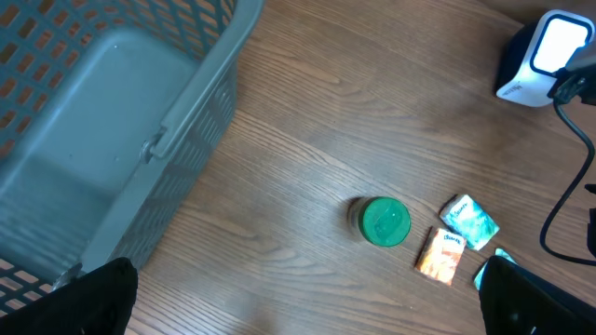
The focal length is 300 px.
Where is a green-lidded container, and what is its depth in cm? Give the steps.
Pixel: (377, 214)
Edge pixels: (379, 197), (379, 245)
Size in the image = 245 - 197 = 48 px
Real size ≈ 6.2 cm
Distance = focal length × real size / size in the image = 300 × 6.2 / 48 = 38.8 cm
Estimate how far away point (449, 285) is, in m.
0.478
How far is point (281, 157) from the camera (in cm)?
47.9
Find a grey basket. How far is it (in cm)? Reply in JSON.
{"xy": [118, 71], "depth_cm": 47.1}
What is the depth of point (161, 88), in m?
0.473
